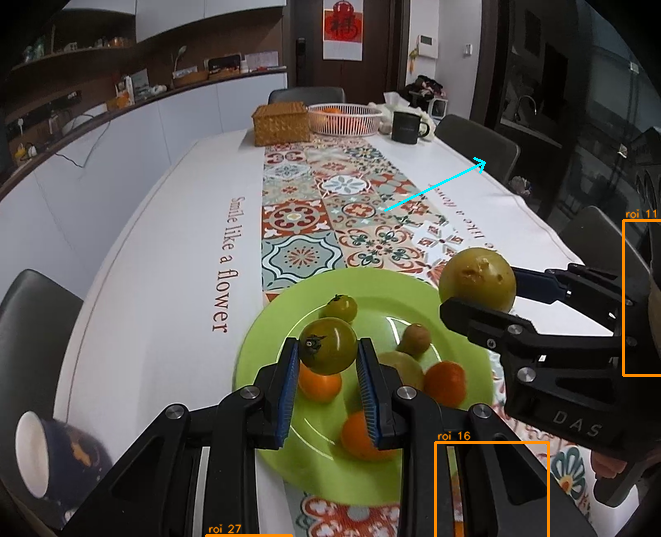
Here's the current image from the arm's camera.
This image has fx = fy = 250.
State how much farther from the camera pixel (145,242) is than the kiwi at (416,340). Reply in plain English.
Pixel (145,242) sits 14 centimetres further back.
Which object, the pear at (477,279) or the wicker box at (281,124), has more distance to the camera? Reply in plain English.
The wicker box, I'd say.
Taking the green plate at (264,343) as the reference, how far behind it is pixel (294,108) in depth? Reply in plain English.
Approximately 40 centimetres.
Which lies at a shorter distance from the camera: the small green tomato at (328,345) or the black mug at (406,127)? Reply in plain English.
The closer one is the small green tomato.
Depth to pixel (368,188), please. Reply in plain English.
Maybe 44 centimetres.
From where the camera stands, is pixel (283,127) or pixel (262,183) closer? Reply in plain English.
Going with pixel (262,183).
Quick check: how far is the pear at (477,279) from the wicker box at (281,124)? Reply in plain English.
roughly 67 centimetres
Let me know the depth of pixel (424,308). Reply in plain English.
Roughly 24 centimetres from the viewpoint.
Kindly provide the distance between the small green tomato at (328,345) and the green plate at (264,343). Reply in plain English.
Estimated: 11 centimetres.
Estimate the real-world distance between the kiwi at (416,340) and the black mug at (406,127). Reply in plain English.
I get 68 centimetres.
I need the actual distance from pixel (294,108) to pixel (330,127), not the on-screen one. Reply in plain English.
My estimate is 12 centimetres.
